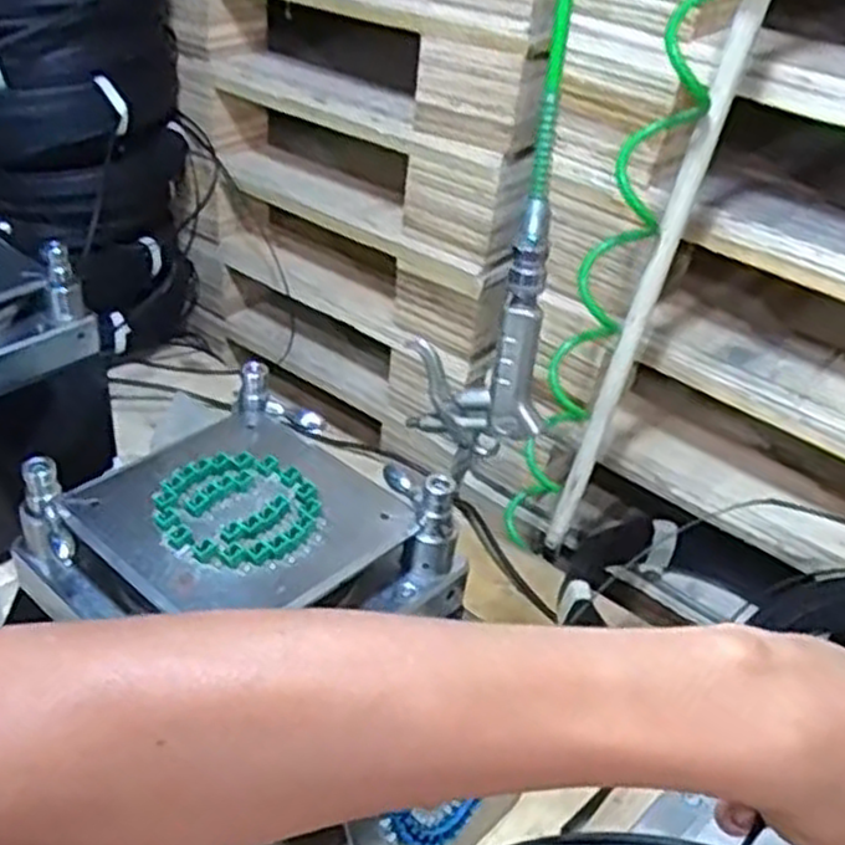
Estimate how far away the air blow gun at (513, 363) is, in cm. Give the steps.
Edge pixels: (535, 193), (457, 485)
Physical span ≈ 19.9 cm
Span in pixels = sqrt((535 - 457)^2 + (485 - 193)^2) = 302 px
Focal length ≈ 900 px
Distance = focal length * physical span / span in pixels = 900 * 19.9 / 302 = 59.3 cm
